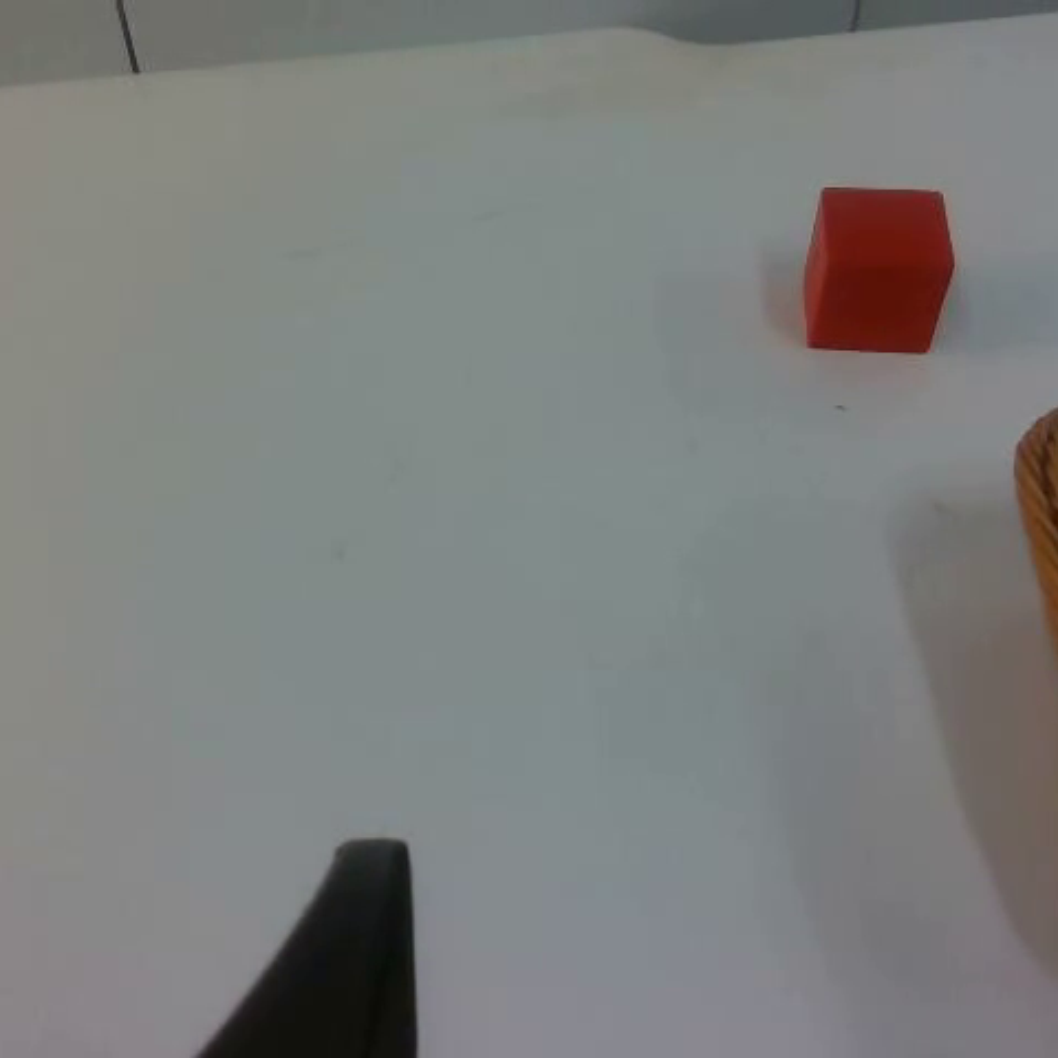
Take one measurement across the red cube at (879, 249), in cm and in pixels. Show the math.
True size ≈ 6.5 cm
Opposite edges: (876, 349), (881, 190)
Apparent size = √((881 − 876)² + (349 − 190)²) = 159 px
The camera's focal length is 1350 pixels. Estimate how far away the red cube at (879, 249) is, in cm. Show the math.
Distance from the camera = focal length × true size / apparent size = 1350 × 6.5 / 159 = 55.2 cm
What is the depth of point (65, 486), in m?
0.54
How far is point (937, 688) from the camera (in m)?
0.47
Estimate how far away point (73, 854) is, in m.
0.44
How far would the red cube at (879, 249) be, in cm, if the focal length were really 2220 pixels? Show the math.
Distance from the camera = focal length × true size / apparent size = 2220 × 6.5 / 159 = 90.8 cm
